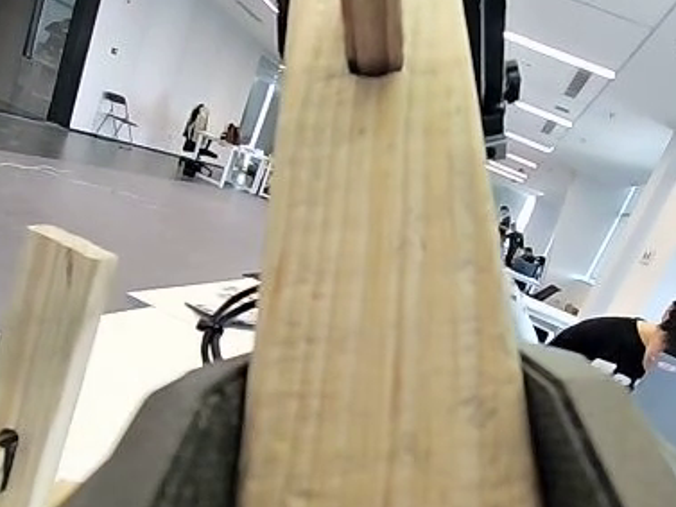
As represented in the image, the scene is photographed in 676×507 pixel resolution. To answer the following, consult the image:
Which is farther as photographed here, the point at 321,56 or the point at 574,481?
the point at 321,56

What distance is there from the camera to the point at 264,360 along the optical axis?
83mm

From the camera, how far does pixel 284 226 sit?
3.72 inches

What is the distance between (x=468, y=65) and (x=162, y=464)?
0.087m

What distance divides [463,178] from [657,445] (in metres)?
0.052

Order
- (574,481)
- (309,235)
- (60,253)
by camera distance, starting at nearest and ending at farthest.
(574,481)
(309,235)
(60,253)

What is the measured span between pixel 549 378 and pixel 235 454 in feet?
0.156

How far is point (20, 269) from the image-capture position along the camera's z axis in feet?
0.579

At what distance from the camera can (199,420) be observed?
7.2 centimetres

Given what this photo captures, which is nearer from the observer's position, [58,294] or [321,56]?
[321,56]

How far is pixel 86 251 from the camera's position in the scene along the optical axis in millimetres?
168

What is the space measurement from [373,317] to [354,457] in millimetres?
22

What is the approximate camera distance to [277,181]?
0.329ft

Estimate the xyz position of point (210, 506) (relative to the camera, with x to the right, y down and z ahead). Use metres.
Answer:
(-0.017, 0.034, 0.070)

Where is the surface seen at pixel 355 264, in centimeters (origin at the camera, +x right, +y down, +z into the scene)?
(0.3, 0.2, 8.9)

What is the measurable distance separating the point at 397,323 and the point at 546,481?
3.1cm

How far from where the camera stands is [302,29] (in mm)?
113

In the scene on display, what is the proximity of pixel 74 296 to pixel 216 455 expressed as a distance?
11.6cm

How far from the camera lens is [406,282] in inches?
3.38

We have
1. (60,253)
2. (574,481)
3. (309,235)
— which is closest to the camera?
(574,481)

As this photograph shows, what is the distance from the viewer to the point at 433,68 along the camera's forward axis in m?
0.105

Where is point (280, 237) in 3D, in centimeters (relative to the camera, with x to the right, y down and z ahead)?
(-1.0, -0.3, 9.4)

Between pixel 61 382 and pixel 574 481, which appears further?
pixel 61 382
